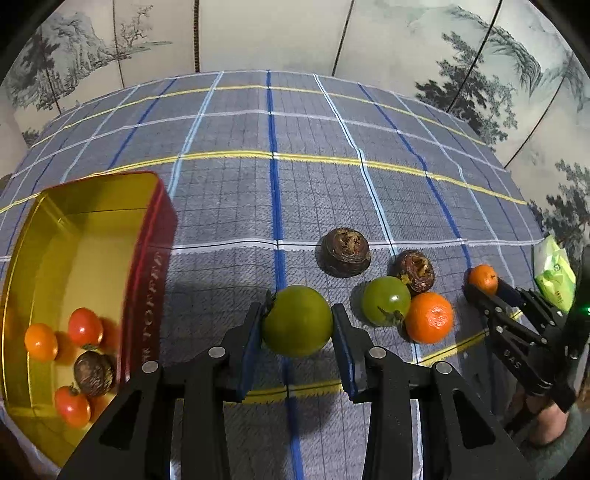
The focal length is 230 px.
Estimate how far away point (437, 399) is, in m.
0.049
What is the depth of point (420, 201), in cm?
23.6
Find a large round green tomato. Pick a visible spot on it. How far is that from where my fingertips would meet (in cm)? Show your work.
Where the fingertips would meet: at (295, 308), depth ≈ 13.1 cm
Large round green tomato: at (297, 320), depth ≈ 9.8 cm
Ahead = object depth - fingertip depth = 9.8 - 13.1 = -3.3 cm
Right of the fingertips ≈ 0.1 cm
Down from the fingertips ≈ -0.3 cm
Total distance = √(ahead² + right² + down²) = √((-3.3)² + 0.1² + (-0.3)²) = 3.3 cm
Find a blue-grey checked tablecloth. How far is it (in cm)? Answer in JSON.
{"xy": [229, 206], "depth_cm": 19.1}
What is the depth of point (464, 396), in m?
0.047
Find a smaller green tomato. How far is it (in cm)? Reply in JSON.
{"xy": [385, 301], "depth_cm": 13.6}
